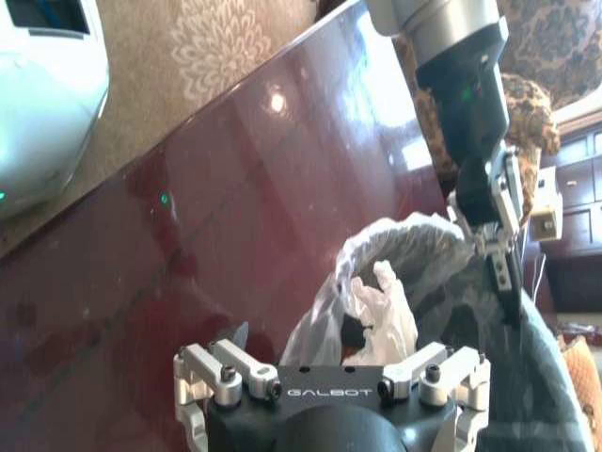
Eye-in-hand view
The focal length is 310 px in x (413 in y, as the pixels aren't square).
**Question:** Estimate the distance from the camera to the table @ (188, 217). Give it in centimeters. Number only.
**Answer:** 44.2

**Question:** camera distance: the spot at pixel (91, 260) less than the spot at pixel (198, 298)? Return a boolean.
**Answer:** True

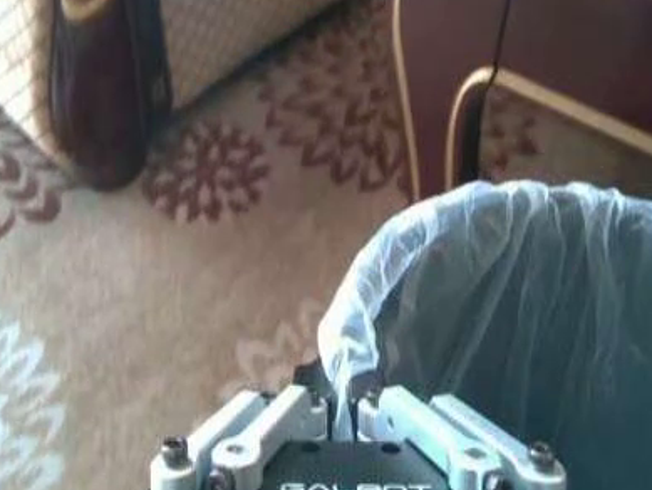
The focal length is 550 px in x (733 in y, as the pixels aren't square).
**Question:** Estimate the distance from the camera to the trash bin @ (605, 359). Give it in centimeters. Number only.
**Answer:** 28.4

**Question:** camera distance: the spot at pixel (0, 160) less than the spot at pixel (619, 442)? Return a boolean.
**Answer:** False

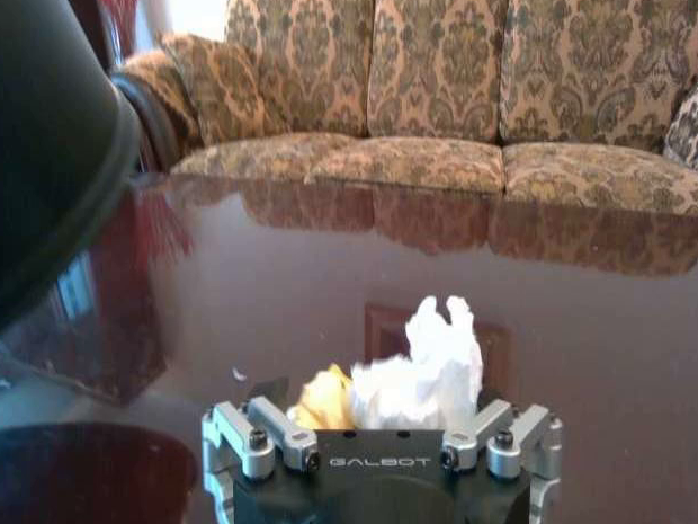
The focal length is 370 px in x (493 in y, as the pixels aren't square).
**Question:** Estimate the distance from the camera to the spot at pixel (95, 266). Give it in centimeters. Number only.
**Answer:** 47.1

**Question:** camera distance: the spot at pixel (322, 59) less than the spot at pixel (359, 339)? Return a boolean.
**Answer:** False

